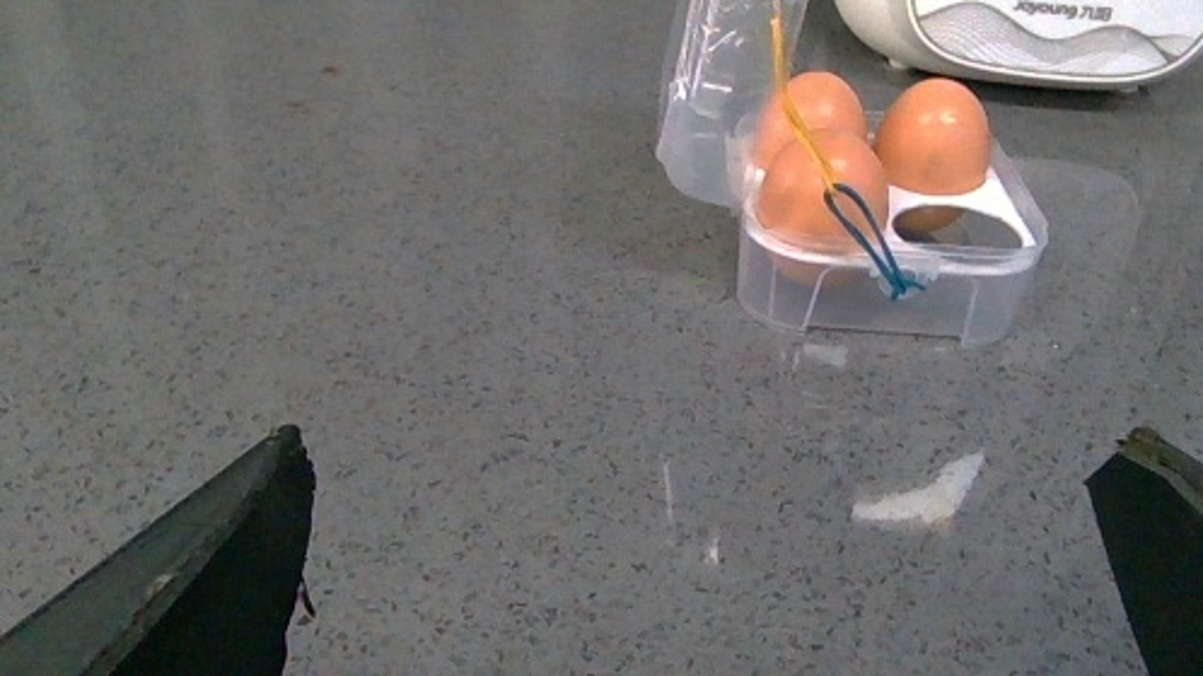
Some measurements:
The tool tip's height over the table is 0.12 m.
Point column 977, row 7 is 0.05 m above the table.
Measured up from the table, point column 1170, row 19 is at 0.06 m.
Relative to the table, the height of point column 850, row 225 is 0.05 m.
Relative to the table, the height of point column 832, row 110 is 0.06 m.
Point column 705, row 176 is 0.05 m above the table.
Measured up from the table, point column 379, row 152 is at 0.00 m.
